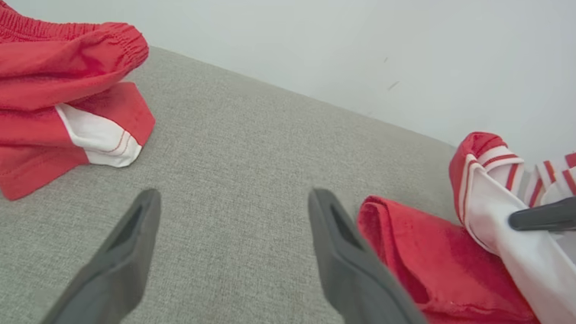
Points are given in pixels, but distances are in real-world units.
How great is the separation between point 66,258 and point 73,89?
9.5 centimetres

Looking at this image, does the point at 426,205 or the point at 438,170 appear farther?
the point at 438,170

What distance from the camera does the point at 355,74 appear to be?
0.632m

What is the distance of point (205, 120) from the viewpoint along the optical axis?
1.012 feet

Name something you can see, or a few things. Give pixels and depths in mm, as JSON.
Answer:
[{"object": "garment", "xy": [430, 264], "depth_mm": 240}]

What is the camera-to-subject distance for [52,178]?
7.95 inches

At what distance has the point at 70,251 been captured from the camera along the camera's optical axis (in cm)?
17.5

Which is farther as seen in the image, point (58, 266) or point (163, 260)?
point (163, 260)

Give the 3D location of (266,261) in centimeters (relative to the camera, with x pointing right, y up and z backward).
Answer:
(-1.3, -5.7, -21.5)

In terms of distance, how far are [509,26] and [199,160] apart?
1.828 feet

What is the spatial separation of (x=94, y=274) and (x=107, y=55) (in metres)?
0.174

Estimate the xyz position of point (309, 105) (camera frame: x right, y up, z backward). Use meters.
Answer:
(0.023, 0.063, -0.425)

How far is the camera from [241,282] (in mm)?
199

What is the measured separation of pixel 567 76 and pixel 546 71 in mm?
36

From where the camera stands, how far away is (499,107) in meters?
0.671

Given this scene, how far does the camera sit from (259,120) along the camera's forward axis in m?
0.341

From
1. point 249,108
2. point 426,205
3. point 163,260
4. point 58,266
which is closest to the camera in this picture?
point 58,266

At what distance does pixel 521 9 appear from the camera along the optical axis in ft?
1.938
